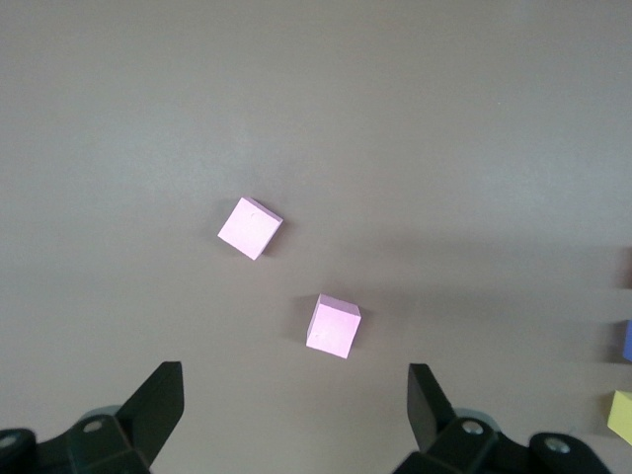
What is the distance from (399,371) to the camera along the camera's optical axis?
0.596 meters

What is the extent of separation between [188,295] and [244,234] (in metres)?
0.153

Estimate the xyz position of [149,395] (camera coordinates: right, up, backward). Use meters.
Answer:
(-0.055, -0.050, -0.123)

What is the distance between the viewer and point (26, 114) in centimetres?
55.9

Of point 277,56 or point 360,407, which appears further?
point 360,407

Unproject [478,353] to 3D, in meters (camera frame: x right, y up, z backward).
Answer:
(0.247, -0.174, -0.592)

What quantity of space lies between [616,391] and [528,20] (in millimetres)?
577

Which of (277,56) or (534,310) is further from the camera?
(534,310)

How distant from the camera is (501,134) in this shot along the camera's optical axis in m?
0.558

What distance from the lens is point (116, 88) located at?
55.5 cm

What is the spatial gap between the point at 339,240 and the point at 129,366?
15.13 inches

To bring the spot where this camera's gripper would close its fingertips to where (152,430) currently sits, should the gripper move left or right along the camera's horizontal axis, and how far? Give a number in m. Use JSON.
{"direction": "left", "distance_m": 0.044}

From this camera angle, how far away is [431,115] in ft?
1.823

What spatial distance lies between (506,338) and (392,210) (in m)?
0.267

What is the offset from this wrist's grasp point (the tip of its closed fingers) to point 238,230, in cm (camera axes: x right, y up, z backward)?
(-9.8, 7.7, -35.2)

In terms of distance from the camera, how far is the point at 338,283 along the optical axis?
0.582 metres

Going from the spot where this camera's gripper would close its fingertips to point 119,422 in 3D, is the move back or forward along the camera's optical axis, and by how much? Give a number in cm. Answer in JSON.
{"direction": "back", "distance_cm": 5.2}

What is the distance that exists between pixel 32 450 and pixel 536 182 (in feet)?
2.063

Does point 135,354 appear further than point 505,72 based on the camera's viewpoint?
Yes

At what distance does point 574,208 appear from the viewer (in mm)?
568

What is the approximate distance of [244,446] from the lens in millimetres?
611

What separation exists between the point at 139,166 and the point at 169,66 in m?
0.151

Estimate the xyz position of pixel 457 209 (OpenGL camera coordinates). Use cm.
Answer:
(20.7, 4.7, -57.0)

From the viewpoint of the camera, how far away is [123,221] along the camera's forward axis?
0.575m

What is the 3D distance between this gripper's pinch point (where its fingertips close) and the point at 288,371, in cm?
45.7
